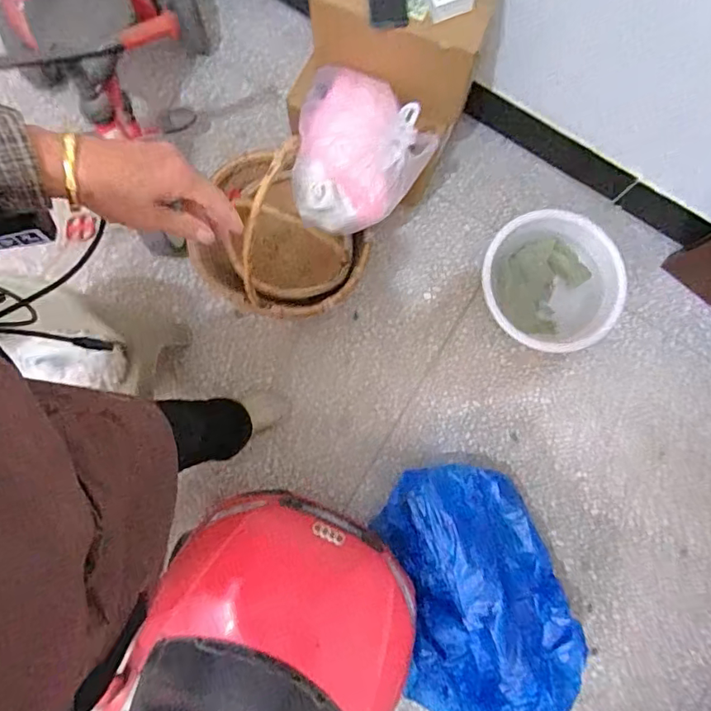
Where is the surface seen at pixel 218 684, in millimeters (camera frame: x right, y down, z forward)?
(-241, 578, 891)

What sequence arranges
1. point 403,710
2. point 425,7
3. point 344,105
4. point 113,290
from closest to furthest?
point 425,7, point 344,105, point 403,710, point 113,290

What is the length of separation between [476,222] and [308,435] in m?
0.714

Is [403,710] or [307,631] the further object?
[403,710]

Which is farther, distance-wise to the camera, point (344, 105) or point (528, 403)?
point (528, 403)

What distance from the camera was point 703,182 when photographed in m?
1.197

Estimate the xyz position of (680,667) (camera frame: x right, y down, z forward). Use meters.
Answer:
(0.777, 0.748, 1.192)

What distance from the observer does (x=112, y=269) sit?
1306 mm

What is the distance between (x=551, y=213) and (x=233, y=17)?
1.009m

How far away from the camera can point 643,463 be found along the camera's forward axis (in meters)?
1.266

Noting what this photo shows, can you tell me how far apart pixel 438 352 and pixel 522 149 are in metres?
0.614

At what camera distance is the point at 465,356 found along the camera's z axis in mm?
1309

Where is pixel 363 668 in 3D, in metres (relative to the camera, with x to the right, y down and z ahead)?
(0.016, 0.598, 0.962)

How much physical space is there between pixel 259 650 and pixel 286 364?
2.108ft

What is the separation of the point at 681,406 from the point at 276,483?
3.476ft

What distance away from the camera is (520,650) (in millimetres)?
1000

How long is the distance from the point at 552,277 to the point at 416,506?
0.669m

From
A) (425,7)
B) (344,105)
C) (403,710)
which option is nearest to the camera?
(425,7)

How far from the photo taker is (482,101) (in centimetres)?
134.0

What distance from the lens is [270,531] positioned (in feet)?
3.316

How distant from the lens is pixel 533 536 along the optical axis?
1108 millimetres

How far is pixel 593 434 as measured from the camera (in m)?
1.275

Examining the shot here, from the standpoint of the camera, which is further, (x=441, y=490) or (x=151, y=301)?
(x=151, y=301)
